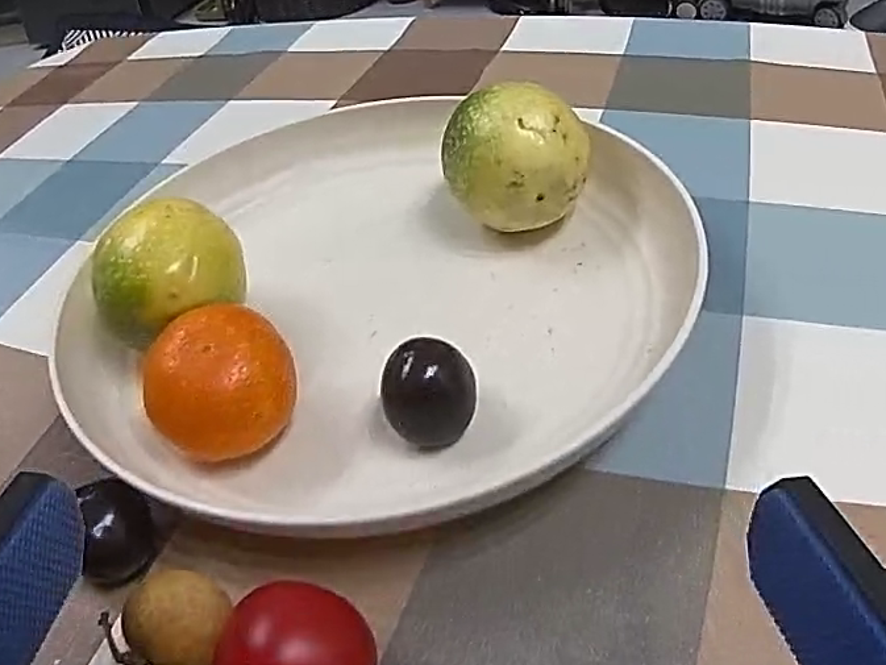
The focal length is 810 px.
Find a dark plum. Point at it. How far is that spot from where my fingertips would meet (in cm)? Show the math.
Where the fingertips would meet: pixel (423, 488), depth ≈ 12.9 cm
Dark plum: pixel (428, 391), depth ≈ 19.4 cm
Forward = object depth - fingertip depth = 19.4 - 12.9 = 6.5 cm
Right of the fingertips ≈ 0.2 cm
Down from the fingertips ≈ -0.6 cm
Total distance = √(forward² + right² + down²) = √(6.5² + 0.2² + (-0.6)²) = 6.5 cm
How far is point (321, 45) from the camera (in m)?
0.462
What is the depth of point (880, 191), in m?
0.267
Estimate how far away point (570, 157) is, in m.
0.248
